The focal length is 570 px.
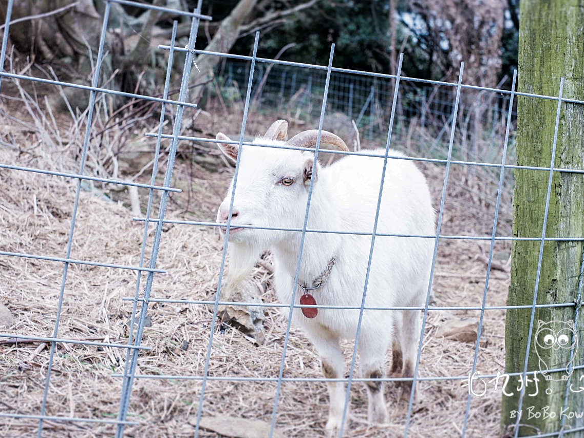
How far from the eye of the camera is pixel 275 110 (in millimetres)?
11357

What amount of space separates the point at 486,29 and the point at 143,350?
9435 millimetres

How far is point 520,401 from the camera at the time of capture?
2550 mm

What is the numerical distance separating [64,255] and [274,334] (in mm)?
1732

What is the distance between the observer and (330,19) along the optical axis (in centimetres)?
1384

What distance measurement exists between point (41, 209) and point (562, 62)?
4.07 metres

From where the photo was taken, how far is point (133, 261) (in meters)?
4.42

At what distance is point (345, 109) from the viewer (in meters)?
12.0

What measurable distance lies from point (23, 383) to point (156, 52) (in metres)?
8.23

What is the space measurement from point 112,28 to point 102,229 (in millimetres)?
5406

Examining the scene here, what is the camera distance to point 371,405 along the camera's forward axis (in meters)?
3.18

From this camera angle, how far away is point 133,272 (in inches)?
166

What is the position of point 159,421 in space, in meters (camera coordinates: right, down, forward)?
(-0.60, 0.92, 2.60)

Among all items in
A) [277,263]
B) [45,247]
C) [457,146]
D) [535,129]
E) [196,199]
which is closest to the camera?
[535,129]

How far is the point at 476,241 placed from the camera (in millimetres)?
6934

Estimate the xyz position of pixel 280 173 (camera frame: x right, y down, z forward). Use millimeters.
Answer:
(-57, -222, 2765)

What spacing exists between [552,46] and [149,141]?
522 cm

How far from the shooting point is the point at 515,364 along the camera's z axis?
8.67 feet

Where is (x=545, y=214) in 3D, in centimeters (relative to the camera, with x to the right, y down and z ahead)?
(108, -2, 244)

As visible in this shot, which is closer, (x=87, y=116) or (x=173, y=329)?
(x=173, y=329)

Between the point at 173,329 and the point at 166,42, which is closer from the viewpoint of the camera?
the point at 173,329

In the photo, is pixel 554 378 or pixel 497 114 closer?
pixel 554 378

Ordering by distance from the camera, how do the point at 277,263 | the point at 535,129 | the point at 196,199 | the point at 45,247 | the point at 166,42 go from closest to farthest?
1. the point at 535,129
2. the point at 277,263
3. the point at 45,247
4. the point at 196,199
5. the point at 166,42
